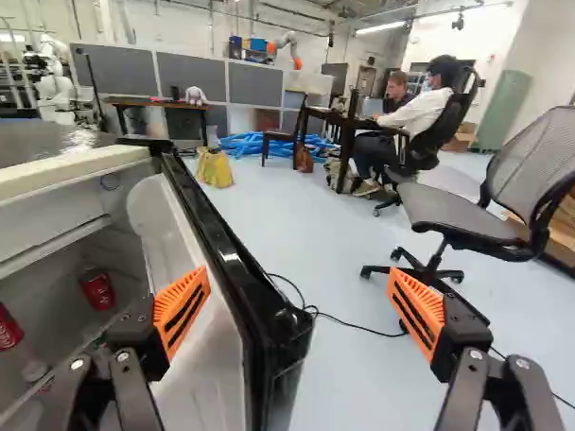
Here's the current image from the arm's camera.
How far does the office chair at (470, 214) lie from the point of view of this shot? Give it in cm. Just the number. 96.6
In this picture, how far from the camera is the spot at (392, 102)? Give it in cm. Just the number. 256.7
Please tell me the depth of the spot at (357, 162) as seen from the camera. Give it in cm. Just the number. 233.4
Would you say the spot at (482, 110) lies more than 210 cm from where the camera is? yes
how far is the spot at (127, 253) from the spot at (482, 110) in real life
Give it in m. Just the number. 6.994
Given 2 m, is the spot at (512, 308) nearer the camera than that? yes
